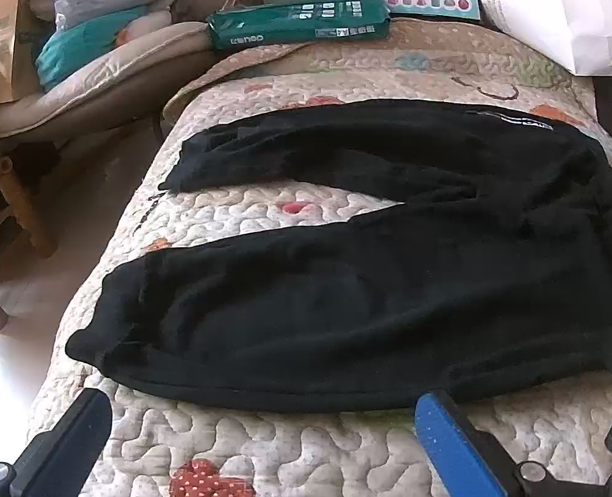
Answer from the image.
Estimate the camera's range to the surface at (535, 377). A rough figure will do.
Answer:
173 mm
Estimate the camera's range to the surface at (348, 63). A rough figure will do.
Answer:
610 mm
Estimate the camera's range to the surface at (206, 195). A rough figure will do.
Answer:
346 mm
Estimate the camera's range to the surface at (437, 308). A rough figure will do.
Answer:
227 mm
